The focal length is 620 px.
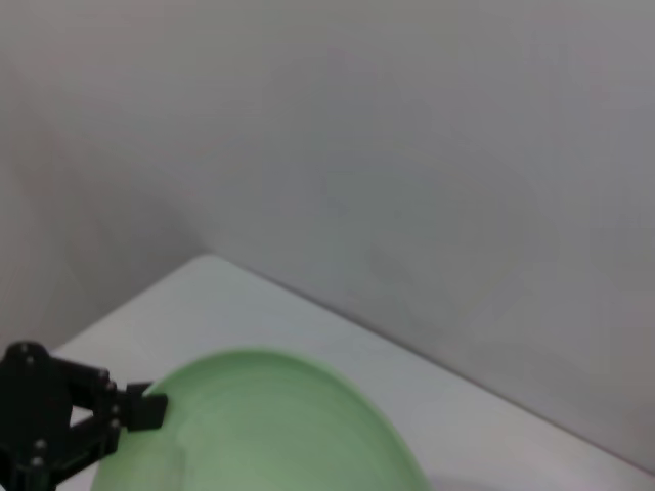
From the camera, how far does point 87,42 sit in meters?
0.686

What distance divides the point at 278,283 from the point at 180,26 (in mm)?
301

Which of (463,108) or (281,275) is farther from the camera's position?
(281,275)

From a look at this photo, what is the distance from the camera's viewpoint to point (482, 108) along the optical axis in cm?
37.0

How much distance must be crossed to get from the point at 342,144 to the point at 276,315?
0.262 m

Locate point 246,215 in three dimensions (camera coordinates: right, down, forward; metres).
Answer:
(-0.095, -0.034, 0.666)

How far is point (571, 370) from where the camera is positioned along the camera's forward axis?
44.8 centimetres

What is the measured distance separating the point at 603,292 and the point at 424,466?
7.91 inches

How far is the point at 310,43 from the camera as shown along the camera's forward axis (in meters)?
0.438

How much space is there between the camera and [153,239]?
0.923 metres

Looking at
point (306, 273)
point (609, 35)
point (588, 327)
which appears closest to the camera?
point (609, 35)

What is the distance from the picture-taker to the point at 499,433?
1.639 ft

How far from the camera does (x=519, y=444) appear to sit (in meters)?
0.487

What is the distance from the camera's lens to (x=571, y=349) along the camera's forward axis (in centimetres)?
43.5

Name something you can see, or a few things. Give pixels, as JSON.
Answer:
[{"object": "plate", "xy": [275, 430]}]

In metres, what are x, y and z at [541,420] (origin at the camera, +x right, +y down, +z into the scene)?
(0.166, 0.139, 0.500)

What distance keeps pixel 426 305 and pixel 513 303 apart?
9.5cm

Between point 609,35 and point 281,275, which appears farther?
point 281,275
